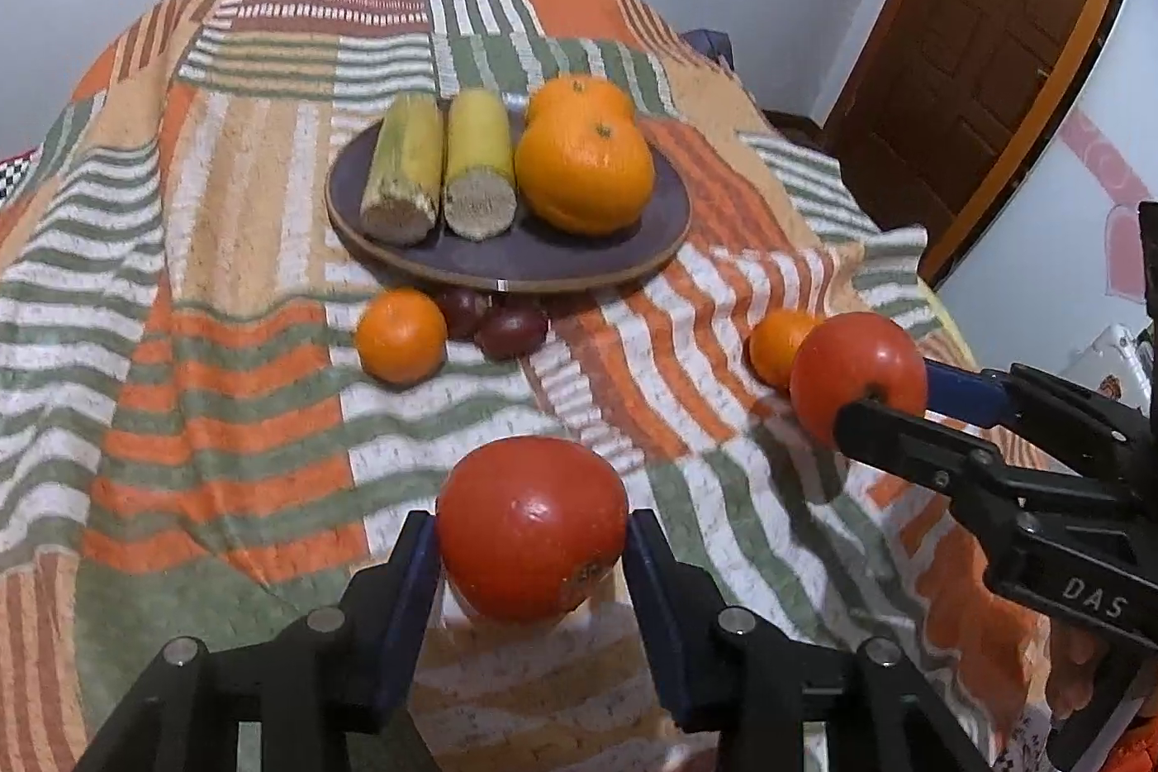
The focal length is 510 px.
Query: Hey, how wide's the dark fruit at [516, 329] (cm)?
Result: Around 2.1cm across.
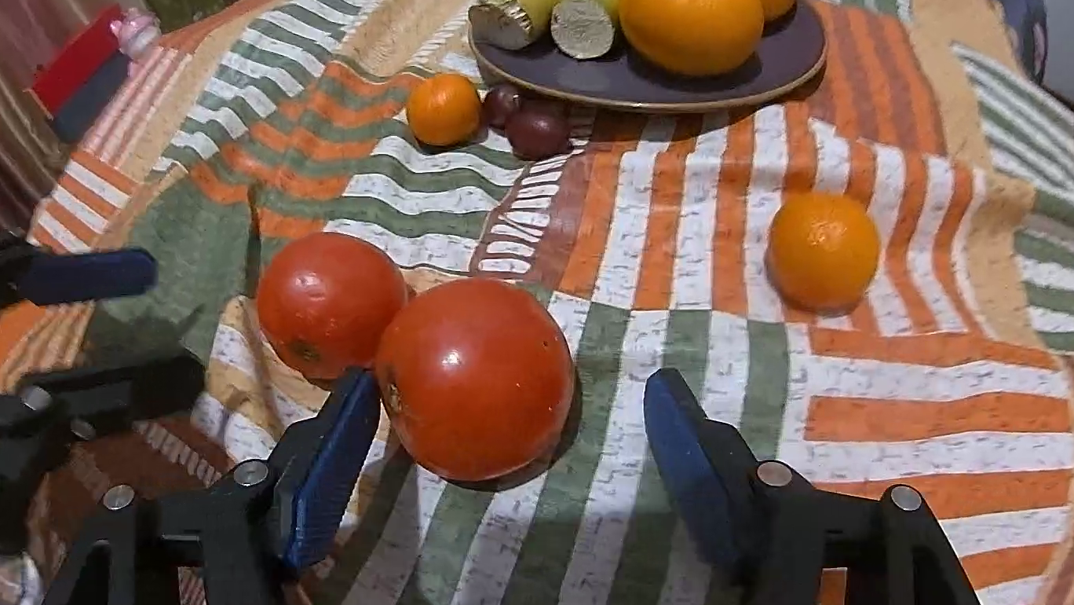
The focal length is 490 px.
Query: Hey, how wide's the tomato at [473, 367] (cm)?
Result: Around 4.5cm across.
